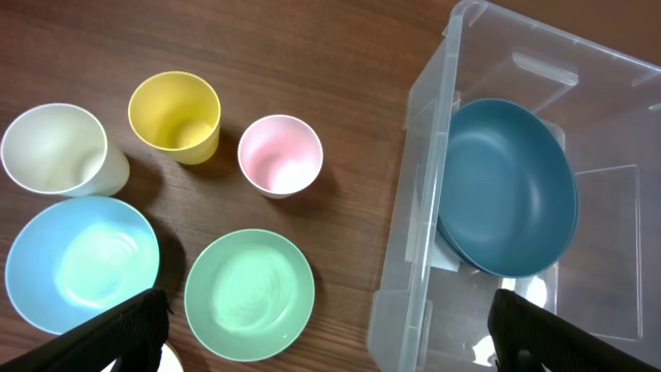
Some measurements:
Compute the depth of the light blue bowl @ (84, 253) in camera coordinates. Round it. Don't use digits.
thirteen inches
how far ahead along the gripper direction is the pink cup @ (281, 153)
Round it. Don't use digits.
eleven inches
How far left or right of the fingertips is the light blue bowl @ (84, 253)? Round it. Don't use digits.
left: ten inches
How far do I need to slide sideways to line up with the yellow cup @ (176, 102)? Round it. Don't use digits.
left: six inches
Move the end effector until it points at the container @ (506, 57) — how far in each direction, sideways and vertical? Round it. Don't use digits.
right: eight inches, up: one inch
Lateral shift needed to align the end effector with the pink cup @ (281, 153)? Round it. Don't use digits.
left: two inches
